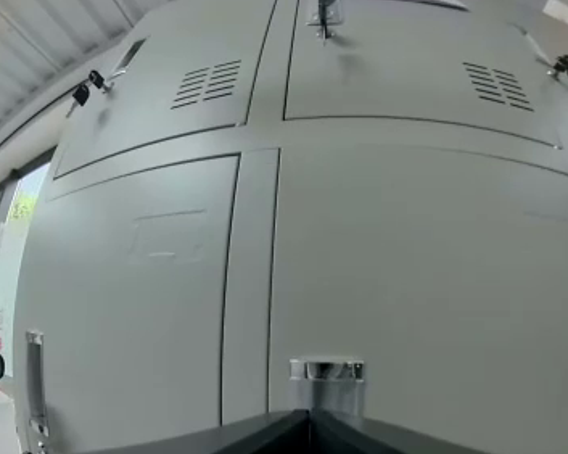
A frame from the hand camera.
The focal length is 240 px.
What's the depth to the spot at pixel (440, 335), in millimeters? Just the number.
114

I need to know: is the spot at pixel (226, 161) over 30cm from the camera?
no

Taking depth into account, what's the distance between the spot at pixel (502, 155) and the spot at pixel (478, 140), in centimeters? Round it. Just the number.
2

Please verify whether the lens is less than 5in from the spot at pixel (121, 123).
no

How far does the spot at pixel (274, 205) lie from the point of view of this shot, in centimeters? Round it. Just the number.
17

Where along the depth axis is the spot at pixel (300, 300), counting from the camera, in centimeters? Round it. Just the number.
14

